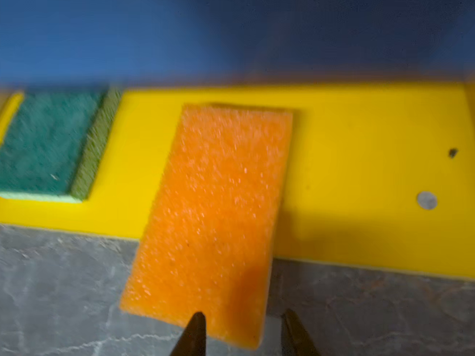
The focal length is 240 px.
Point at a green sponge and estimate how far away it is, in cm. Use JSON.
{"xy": [40, 159], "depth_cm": 16.0}
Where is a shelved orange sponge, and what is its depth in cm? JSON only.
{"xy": [204, 257], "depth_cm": 12.0}
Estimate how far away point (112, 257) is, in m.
0.16
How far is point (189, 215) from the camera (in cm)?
12.9
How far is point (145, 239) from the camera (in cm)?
12.8
